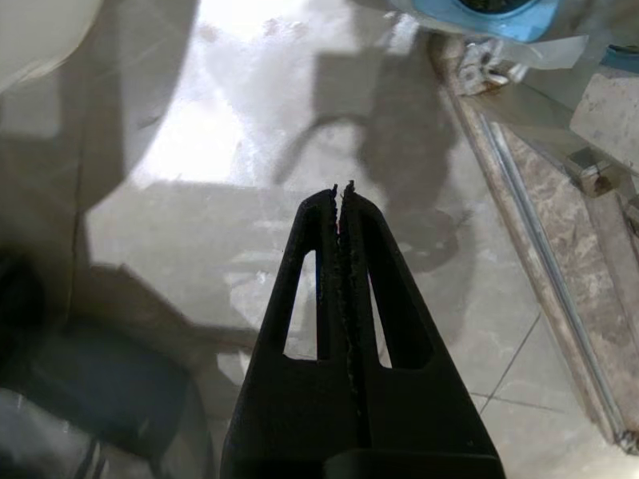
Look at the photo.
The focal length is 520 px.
is the camera less than 30 centimeters away from the surface at (165,234)
(Y/N)
=> N
I'm wondering how far the surface at (159,358) is from the surface at (165,234). Report lengths in centimeters.
=> 18.6 centimeters
What's the distance to the surface at (517,246) from the camera position, in centimeters?
=> 63.2 centimeters
Work out how far the surface at (523,315) is from the camera's viewpoint. Report lengths in centimeters.
=> 69.0 centimeters
